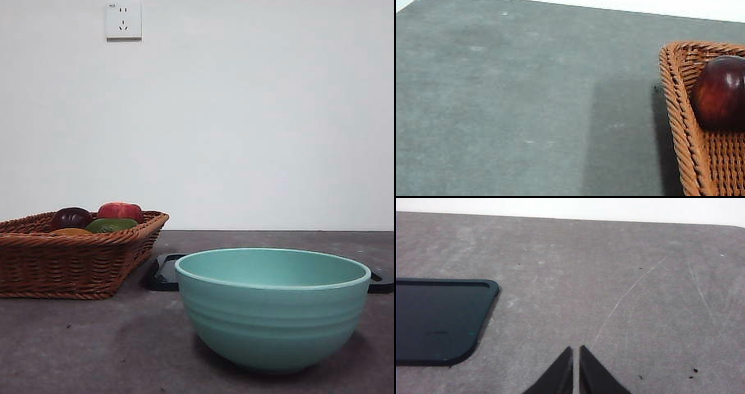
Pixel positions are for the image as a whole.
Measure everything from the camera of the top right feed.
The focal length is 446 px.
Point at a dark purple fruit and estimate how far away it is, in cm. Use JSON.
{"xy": [727, 92], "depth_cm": 36.6}
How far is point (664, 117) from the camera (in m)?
0.426
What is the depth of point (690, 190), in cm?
24.2
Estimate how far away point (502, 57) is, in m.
0.507
